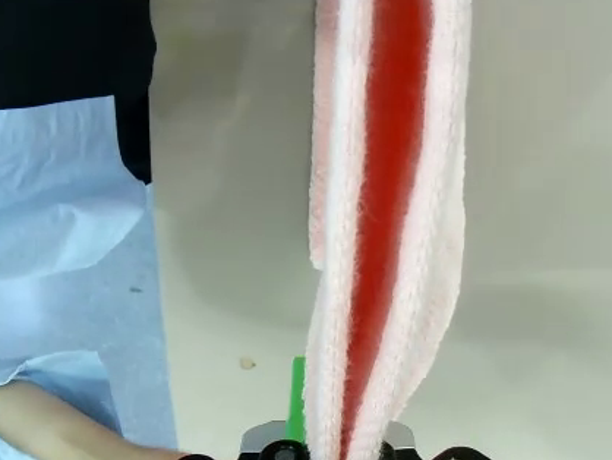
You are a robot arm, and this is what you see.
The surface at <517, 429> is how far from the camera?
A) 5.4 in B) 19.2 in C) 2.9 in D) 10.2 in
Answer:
B
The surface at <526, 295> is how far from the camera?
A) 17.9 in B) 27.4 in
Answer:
A
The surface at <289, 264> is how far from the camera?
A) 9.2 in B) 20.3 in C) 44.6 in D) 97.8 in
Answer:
B
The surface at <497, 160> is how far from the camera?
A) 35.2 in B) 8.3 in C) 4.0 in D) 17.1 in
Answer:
D
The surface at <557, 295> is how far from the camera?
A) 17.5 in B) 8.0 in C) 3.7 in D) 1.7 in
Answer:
A
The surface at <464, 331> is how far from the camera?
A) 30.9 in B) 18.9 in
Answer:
B
